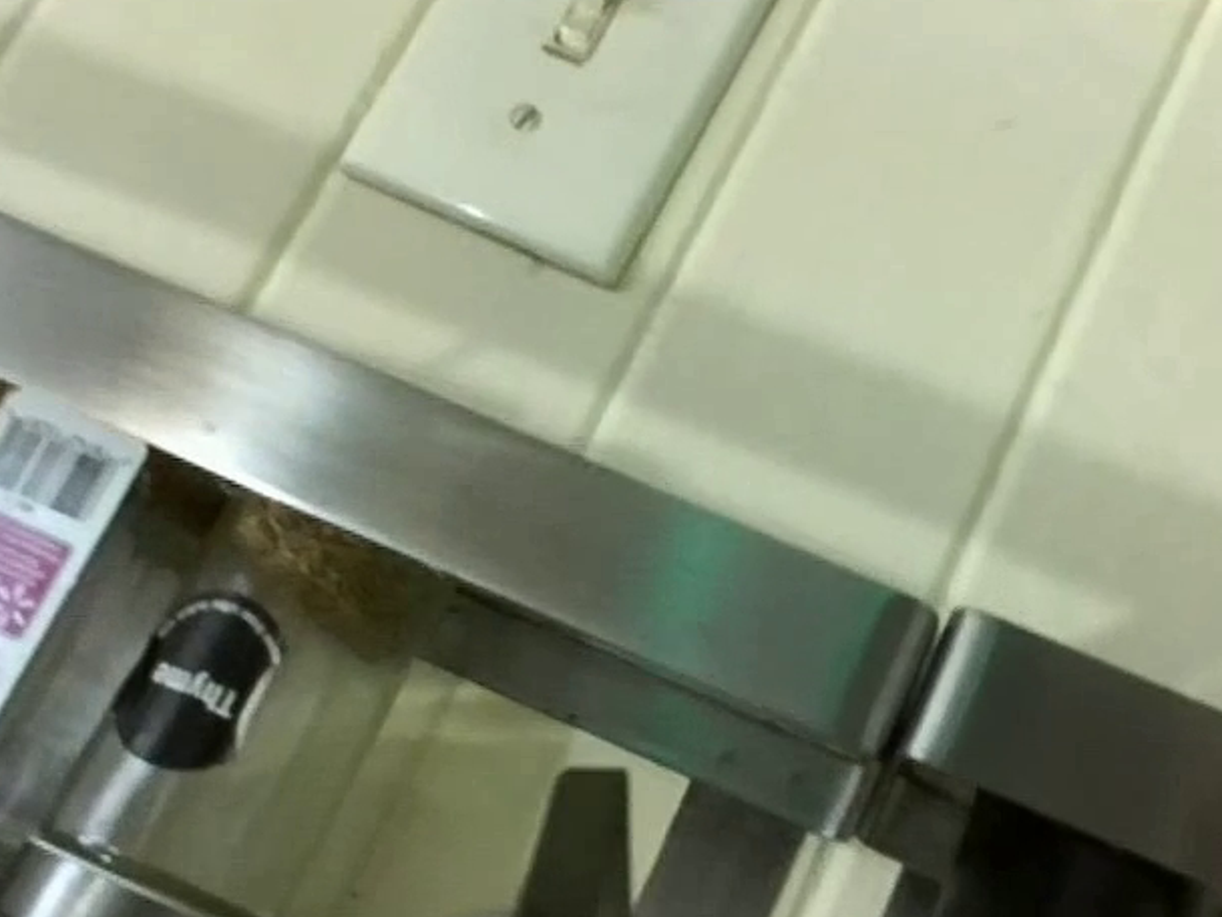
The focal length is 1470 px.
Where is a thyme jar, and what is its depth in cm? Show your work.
Pixel: (195, 741)
Endpoints: (114, 693), (339, 806)
Span in the image = √((339 - 114)² + (806 - 693)²) = 252 px
Real span ≈ 4.1 cm
Distance from the camera = focal length · real span / span in the image = 1470 · 4.1 / 252 = 23.9 cm
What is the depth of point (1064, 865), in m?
0.21
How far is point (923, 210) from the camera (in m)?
0.33
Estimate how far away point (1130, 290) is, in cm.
32.4
